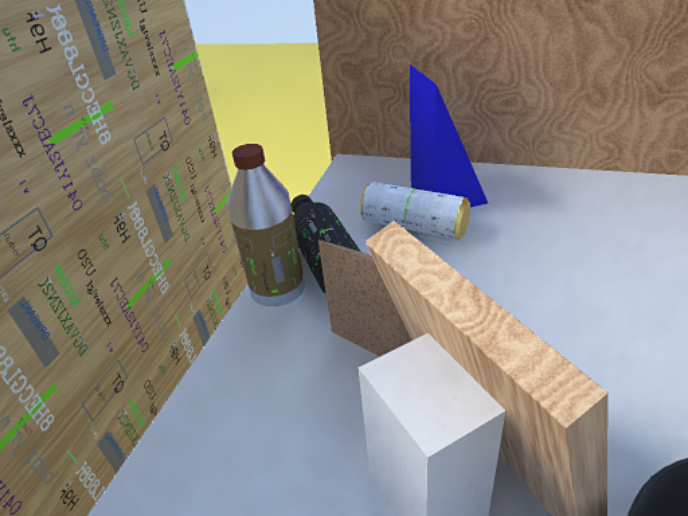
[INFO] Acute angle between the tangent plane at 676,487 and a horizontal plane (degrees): 84 deg
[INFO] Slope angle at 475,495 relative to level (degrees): 90 deg
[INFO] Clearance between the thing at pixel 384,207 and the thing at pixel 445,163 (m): 0.007 m
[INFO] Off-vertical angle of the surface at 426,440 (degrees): 89 deg
